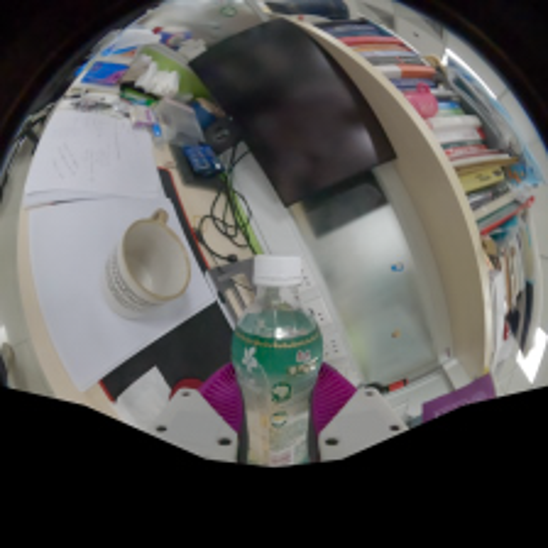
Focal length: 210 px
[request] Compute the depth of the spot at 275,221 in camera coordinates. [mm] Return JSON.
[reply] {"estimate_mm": 576}
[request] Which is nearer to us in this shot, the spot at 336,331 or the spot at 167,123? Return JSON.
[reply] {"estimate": "spot at 167,123"}
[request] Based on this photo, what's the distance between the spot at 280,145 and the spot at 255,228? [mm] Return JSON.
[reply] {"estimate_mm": 245}
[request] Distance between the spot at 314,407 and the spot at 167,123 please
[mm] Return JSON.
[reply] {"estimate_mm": 563}
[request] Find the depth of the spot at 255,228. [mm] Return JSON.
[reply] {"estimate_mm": 600}
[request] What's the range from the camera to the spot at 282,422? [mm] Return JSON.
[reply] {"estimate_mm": 109}
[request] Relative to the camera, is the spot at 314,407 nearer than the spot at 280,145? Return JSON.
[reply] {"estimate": true}
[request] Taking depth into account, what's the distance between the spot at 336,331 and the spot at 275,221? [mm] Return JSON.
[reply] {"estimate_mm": 350}
